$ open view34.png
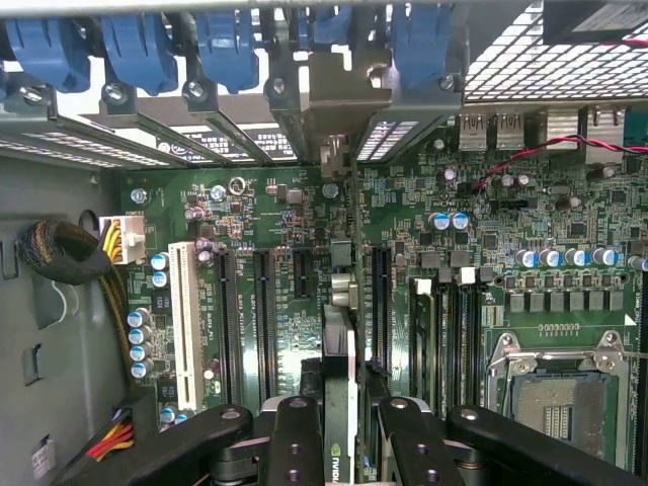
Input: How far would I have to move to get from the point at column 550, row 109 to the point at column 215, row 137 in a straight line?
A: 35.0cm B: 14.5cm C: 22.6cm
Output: B
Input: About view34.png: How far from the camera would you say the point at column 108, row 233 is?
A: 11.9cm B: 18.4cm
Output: B
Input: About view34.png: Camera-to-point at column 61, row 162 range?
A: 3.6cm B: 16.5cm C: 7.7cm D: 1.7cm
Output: B
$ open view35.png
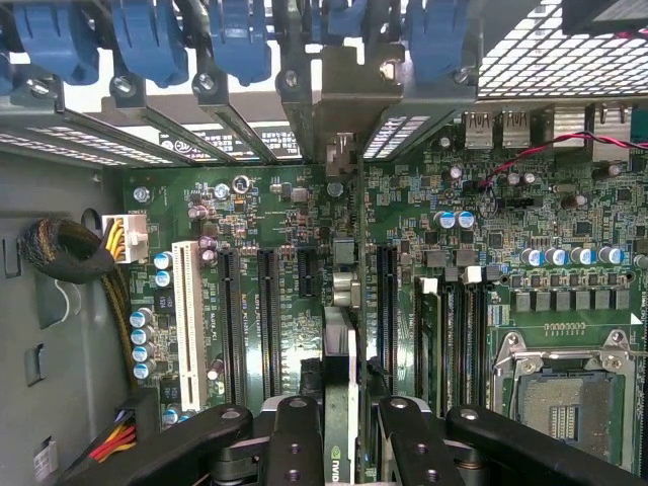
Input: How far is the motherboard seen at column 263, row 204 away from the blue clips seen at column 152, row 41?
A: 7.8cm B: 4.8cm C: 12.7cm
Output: C
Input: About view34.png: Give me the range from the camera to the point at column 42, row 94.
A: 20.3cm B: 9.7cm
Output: B
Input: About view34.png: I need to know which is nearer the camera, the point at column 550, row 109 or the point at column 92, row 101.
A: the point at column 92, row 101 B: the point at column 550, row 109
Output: A
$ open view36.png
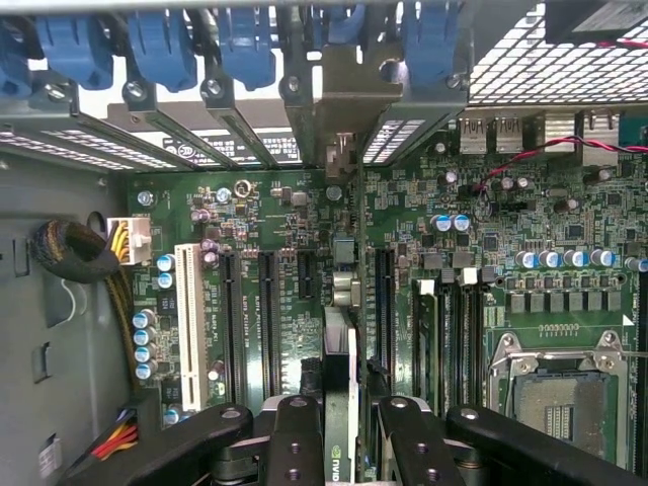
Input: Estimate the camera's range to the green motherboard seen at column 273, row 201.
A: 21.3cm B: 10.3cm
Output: A
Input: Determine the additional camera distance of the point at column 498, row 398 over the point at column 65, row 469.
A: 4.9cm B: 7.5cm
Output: A
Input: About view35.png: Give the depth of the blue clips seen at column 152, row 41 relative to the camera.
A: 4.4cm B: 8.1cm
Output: B
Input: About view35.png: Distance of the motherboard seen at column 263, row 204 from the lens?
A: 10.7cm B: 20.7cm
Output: B
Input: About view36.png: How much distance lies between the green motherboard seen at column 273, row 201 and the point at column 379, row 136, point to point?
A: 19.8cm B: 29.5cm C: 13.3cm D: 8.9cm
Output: D
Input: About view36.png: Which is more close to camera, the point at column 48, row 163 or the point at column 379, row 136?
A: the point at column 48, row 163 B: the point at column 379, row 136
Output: B
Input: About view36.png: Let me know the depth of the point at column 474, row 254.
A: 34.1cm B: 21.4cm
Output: B
